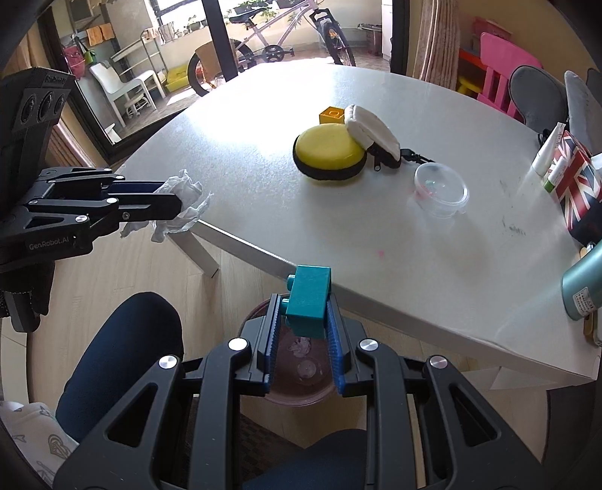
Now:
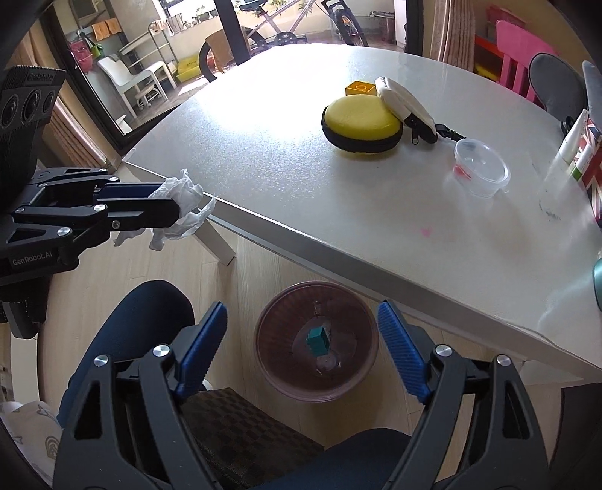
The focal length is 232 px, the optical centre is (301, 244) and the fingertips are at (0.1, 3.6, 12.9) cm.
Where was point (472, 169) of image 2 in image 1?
[432, 192]
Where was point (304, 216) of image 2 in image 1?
[274, 238]
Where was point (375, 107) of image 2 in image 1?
[341, 137]
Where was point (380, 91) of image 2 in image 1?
[346, 122]
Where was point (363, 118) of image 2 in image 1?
[329, 148]
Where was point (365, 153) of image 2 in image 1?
[331, 180]
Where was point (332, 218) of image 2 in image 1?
[298, 241]
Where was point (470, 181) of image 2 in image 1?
[429, 203]
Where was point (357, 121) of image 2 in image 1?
[323, 151]
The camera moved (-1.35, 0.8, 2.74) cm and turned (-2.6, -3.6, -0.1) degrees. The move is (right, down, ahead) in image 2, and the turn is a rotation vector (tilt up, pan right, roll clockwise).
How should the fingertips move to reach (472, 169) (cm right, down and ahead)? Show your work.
Match in image 1: (432, 192)
Lens distortion: too large to triangulate
Depth: about 16.7 cm
Right of the camera: about 16.3 cm
Down from the camera: about -7.1 cm
From the fingertips = (right, down, depth) - fingertips = (16.3, -7.1, 16.7) - (0.1, 3.6, 12.9) = (16.2, -10.7, 3.8) cm
Would closing now pinch that exact spot? no
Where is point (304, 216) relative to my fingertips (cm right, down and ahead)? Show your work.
Match in image 1: (274, 238)
Lens distortion: small
With the camera's turn undone = (274, 238) rotated by (2.6, 3.6, 0.1) degrees = (289, 227)
Shift in x = 289 - 304 = -15 px
Pixels from centre = 289 - 301 = -12 px
Depth = (focal length * move right - pixels from centre * move ahead) / shift = (232 * (-1.35) - (-12) * 2.74) / (-15) = (-313.2 - (-32.88)) / (-15) = -280.32 / (-15) = 18.7 cm
Right of the camera = (x - centre x) * depth / focal length = (304 - 301) * 18.7 / 232 = 0.2 cm
Down from the camera = (y - centre y) * depth / focal length = (216 - 244) * 18.7 / 232 = -2.3 cm
From the fingertips = (right, down, depth) - fingertips = (0.2, -2.3, 18.7) - (0.1, 3.6, 12.9) = (0.1, -5.9, 5.8) cm
Would closing now pinch that exact spot? no
